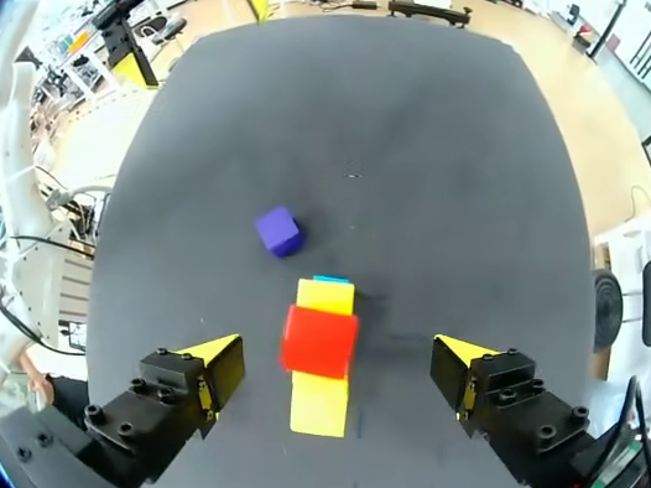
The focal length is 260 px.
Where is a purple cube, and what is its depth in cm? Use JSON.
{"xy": [277, 228], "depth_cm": 21.5}
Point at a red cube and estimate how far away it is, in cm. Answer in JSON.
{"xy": [318, 339], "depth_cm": 10.7}
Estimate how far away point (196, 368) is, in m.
0.06
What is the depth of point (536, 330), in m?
0.21
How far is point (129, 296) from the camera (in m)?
0.23
